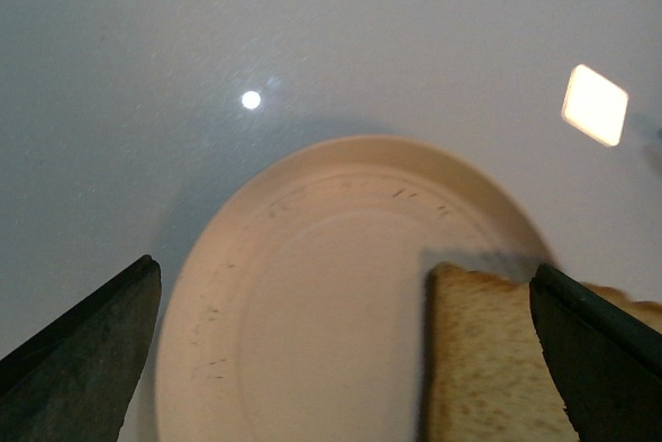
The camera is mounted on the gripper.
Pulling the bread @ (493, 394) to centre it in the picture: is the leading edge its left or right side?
Left.
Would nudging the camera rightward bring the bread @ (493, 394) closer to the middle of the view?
Yes.
